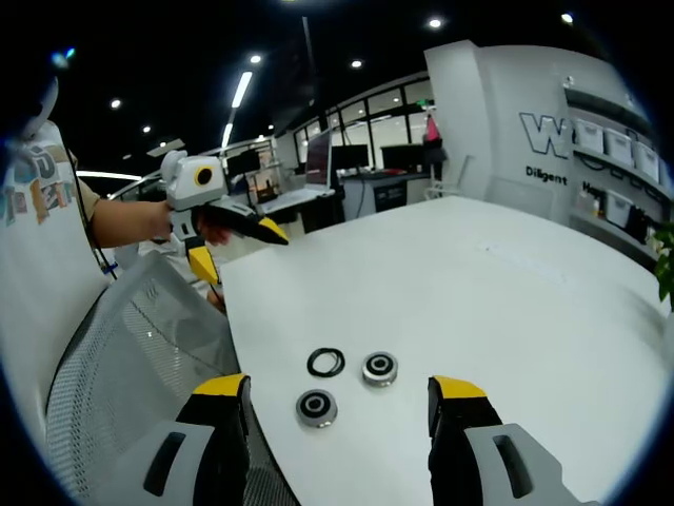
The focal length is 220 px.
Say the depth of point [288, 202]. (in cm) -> 73.1 cm from the camera.
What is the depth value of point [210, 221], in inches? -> It's 10.8 in away.
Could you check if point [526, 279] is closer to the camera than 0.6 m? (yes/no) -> yes
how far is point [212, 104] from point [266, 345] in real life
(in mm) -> Close to 3910 mm.
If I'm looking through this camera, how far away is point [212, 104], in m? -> 2.393 m from the camera.
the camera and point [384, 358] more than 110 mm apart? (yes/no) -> yes
